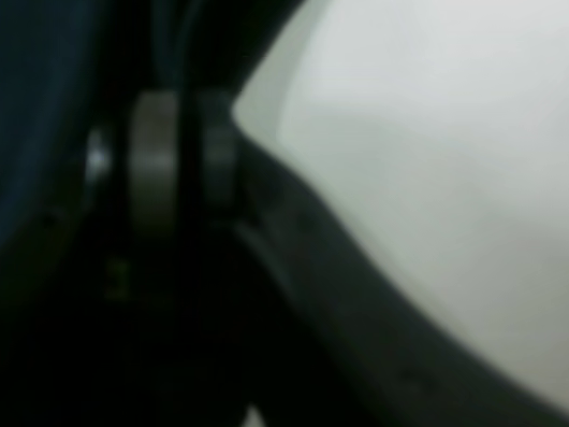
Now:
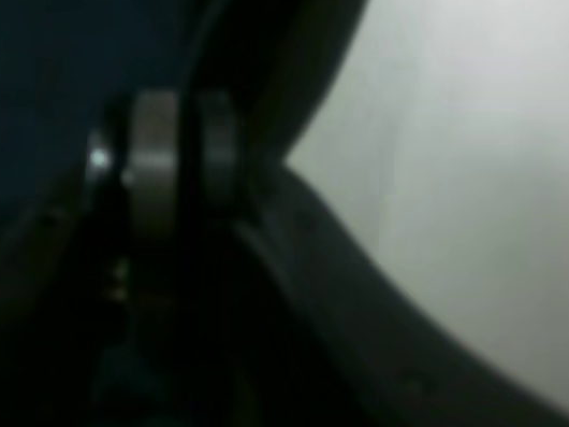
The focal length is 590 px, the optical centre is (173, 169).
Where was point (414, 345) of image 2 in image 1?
on the gripper
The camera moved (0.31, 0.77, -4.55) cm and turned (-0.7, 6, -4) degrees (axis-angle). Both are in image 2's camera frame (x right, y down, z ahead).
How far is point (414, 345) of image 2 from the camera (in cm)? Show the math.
Same point in image 1: it moves with the camera, so can't triangulate
Estimated depth ≈ 6.2 cm
